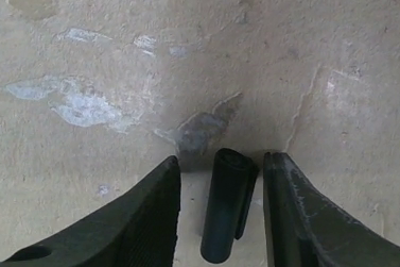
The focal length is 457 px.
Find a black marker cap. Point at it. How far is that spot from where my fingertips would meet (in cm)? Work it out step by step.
Where the fingertips would meet: pixel (228, 160), depth ≈ 14.8 cm
Black marker cap: pixel (226, 202), depth ≈ 15.0 cm
Forward = object depth − fingertip depth = 15.0 − 14.8 = 0.2 cm
Right of the fingertips ≈ -0.1 cm
Down from the fingertips ≈ 1.4 cm
Straight-line distance = √(forward² + right² + down²) = √(0.2² + (-0.1)² + 1.4²) = 1.4 cm
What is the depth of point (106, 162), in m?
0.15
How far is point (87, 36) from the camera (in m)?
0.13
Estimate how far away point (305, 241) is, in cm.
8.2
